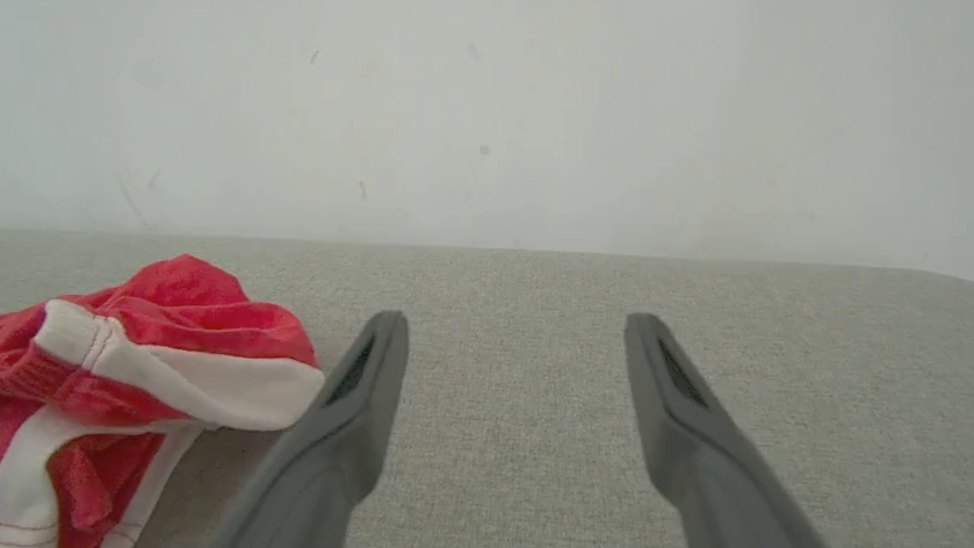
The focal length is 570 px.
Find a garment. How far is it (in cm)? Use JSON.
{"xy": [28, 424], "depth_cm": 17.9}
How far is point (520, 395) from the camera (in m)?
0.285
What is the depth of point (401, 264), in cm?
41.8
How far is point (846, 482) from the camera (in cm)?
24.3
